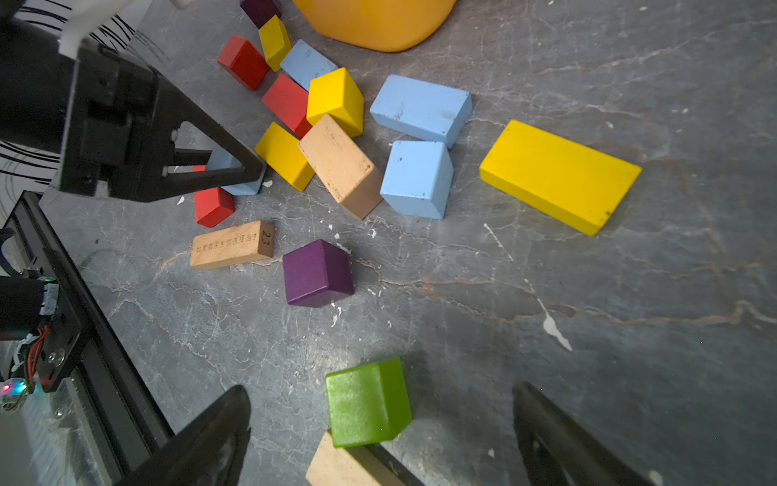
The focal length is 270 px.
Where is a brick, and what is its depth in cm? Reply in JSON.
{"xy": [420, 109], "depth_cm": 16.8}
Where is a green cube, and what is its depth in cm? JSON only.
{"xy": [368, 402], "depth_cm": 12.2}
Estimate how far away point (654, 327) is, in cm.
11.2
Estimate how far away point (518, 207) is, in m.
0.14
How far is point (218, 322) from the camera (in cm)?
21.3
